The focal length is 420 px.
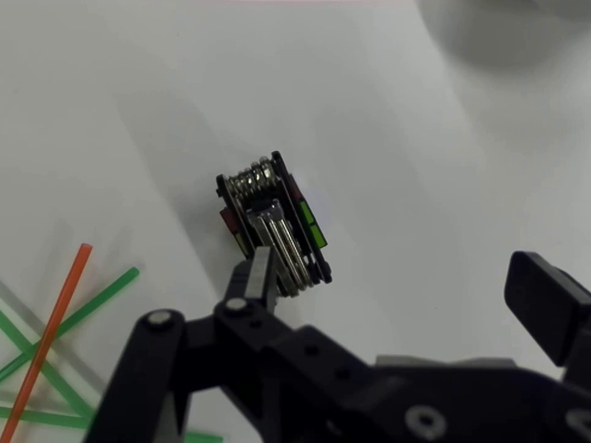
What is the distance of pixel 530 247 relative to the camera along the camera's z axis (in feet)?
1.102

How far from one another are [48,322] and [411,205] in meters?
0.293

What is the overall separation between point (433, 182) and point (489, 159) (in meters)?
0.047

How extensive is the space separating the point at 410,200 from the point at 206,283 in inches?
6.86

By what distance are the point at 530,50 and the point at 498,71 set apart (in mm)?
28

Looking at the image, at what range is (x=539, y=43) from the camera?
1.035 feet

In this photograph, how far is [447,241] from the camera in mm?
334

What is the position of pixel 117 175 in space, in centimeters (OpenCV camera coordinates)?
(-13.7, -3.6, 32.4)

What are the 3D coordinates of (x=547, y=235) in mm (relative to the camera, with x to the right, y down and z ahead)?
(201, 11, 335)

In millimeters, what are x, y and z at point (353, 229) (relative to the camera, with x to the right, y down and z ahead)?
(45, 6, 332)

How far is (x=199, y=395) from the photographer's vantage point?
348mm

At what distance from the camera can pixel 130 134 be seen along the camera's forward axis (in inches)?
12.62

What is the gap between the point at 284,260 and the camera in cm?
24.9

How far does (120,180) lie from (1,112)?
10.0 centimetres

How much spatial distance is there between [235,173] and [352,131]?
0.095 m

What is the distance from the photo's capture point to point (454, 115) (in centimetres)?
32.2

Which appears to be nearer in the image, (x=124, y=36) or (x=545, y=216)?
(x=124, y=36)

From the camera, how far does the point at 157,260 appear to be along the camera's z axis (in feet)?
1.093

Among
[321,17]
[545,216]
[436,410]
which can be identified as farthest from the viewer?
[545,216]

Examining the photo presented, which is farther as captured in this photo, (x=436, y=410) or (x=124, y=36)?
(x=124, y=36)

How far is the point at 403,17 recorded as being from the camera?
12.29 inches

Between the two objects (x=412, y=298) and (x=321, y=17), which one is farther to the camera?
(x=412, y=298)

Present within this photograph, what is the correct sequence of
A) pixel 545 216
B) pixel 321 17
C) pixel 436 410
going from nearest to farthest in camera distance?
pixel 436 410 < pixel 321 17 < pixel 545 216
